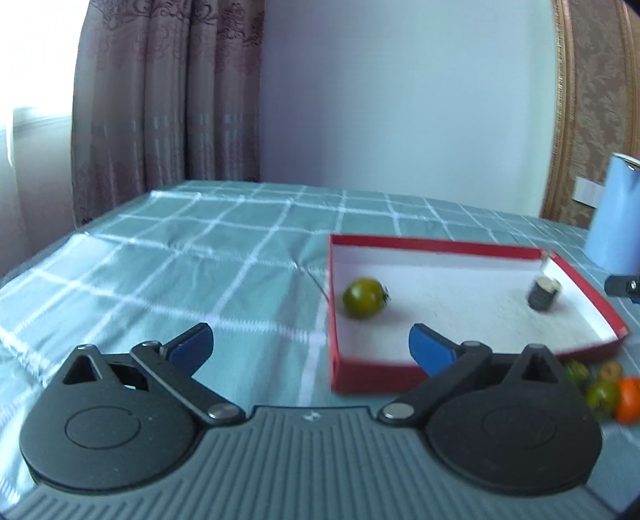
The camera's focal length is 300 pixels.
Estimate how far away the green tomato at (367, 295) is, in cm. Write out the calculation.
True size ≈ 3.7 cm
Edges: (346, 313), (381, 284)
Apparent size = √((381 - 346)² + (313 - 284)²) = 45 px
Depth = focal length × true size / apparent size = 300 × 3.7 / 45 = 24.7 cm
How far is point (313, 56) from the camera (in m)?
1.038
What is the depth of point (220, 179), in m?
1.166
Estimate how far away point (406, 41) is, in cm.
88.4
